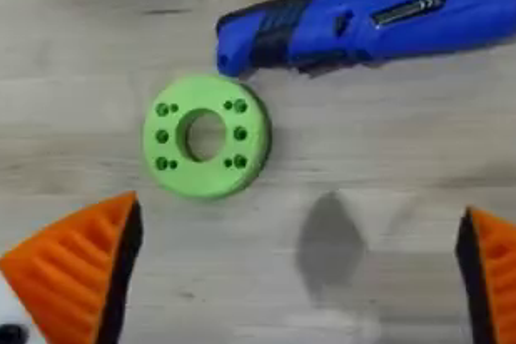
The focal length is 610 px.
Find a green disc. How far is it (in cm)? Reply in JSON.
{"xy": [199, 94], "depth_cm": 42.7}
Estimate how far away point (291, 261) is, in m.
0.425
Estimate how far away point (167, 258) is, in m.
0.445
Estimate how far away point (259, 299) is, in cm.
42.8
